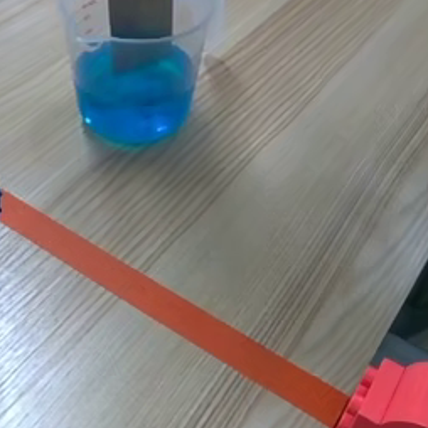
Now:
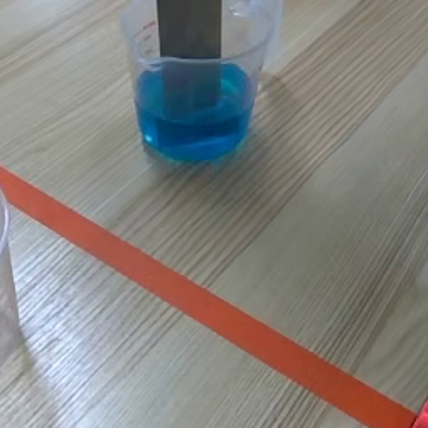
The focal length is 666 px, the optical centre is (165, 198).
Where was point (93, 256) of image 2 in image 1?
[28, 240]
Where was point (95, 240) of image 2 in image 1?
[30, 223]
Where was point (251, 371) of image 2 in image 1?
[187, 356]
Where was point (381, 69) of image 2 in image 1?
[325, 54]
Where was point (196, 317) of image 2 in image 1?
[132, 302]
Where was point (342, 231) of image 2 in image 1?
[282, 215]
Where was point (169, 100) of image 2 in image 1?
[108, 81]
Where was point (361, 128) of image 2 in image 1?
[303, 113]
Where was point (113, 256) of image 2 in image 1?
[49, 241]
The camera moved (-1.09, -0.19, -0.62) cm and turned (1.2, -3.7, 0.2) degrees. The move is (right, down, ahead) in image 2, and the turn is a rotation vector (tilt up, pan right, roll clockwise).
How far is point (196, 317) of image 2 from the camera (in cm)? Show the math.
Match in image 1: (132, 302)
Lens distortion: small
Corrected for the turn = (132, 302) rotated by (-1.2, 3.7, -0.2) degrees = (175, 316)
Disparity in x = 175 - 196 = -21 px
Pixels from centre = 175 - 165 = 10 px
Depth = (focal length * move right - pixels from centre * move ahead) / disparity = (666 * (-1.09) - 10 * (-0.62)) / (-21) = (-725.94 - (-6.2)) / (-21) = -719.74 / (-21) = 34.3 cm
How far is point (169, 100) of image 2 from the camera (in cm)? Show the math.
Match in image 1: (108, 81)
Lens distortion: small
Corrected for the turn = (108, 81) rotated by (-1.2, 3.7, -0.2) degrees = (151, 96)
Disparity in x = 151 - 169 = -18 px
Pixels from centre = 151 - 165 = -14 px
Depth = (focal length * move right - pixels from centre * move ahead) / disparity = (666 * (-1.09) - (-14) * (-0.62)) / (-18) = (-725.94 - 8.68) / (-18) = -734.62 / (-18) = 40.8 cm
